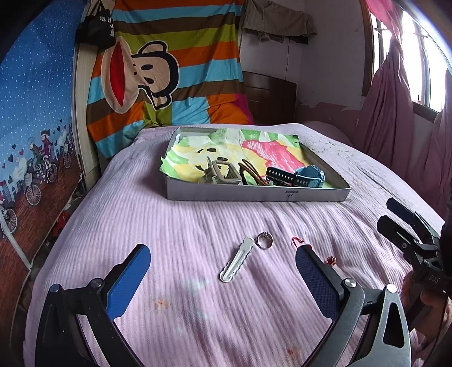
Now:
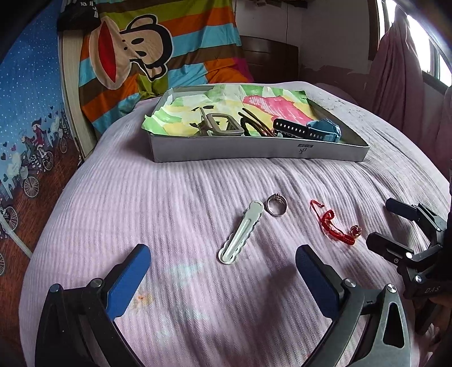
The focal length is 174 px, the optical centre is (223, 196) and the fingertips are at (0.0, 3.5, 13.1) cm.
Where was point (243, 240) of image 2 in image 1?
[238, 266]
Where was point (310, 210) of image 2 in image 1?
[292, 244]
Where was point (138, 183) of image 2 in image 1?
[156, 216]
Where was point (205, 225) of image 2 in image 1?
[210, 253]
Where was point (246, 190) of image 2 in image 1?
[241, 228]
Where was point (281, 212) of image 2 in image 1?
[268, 246]
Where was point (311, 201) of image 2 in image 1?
[292, 238]
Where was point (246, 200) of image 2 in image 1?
[241, 236]
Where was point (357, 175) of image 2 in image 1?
[337, 214]
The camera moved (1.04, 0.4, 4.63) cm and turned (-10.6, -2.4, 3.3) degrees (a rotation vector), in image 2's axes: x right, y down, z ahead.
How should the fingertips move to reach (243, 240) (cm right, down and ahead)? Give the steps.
In image 1: (238, 266)
Lens distortion: too large to triangulate
Depth by eye ≈ 12.5 cm
Right of the camera ≈ 1.5 cm
Down from the camera ≈ 3.3 cm
Offset = (right, down, depth) - fingertips = (1.5, 3.3, 12.5) - (0.0, 3.5, 13.1) = (1.5, -0.2, -0.6) cm
Would closing now pinch that exact spot? yes
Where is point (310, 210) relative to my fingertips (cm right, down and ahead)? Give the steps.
In image 1: (292, 244)
Lens distortion: too large to triangulate
Depth by eye ≈ 15.3 cm
Right of the camera ≈ 8.5 cm
Down from the camera ≈ 1.3 cm
Offset = (right, down, depth) - fingertips = (8.5, 1.3, 15.3) - (0.0, 3.5, 13.1) = (8.5, -2.2, 2.2) cm
Would closing now pinch that exact spot? no
